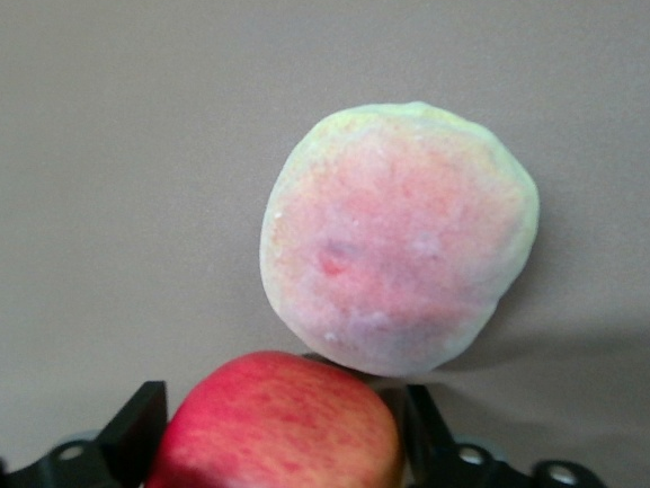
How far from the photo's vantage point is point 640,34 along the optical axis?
0.461 feet

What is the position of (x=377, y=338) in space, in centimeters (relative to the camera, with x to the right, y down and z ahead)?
(1.2, 2.1, 9.8)

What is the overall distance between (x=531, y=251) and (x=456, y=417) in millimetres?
62

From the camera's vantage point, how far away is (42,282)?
22.4 cm

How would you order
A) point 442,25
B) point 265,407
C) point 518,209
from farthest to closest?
point 442,25 → point 265,407 → point 518,209

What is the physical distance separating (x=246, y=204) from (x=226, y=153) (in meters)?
0.025

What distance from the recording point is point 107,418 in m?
0.204

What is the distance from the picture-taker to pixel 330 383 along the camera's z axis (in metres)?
0.132

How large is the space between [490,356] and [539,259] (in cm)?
3.7

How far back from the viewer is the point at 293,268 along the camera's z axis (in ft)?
0.340

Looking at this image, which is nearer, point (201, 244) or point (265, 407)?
point (265, 407)

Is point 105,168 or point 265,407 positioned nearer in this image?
point 265,407

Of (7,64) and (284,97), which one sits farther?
(7,64)

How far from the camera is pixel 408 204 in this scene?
0.317 ft

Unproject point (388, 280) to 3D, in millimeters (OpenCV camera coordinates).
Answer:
(14, 8, 96)

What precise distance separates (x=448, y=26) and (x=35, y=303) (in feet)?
0.777

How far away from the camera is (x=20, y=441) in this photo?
222 millimetres

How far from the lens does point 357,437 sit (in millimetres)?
120

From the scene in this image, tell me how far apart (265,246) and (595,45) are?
12.9 centimetres

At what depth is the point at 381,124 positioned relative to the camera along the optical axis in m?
0.105

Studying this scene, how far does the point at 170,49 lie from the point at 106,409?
0.174m

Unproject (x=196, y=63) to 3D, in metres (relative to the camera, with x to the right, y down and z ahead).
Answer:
(-0.060, -0.084, 0.199)

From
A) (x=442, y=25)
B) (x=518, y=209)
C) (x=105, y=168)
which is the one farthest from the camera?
(x=105, y=168)
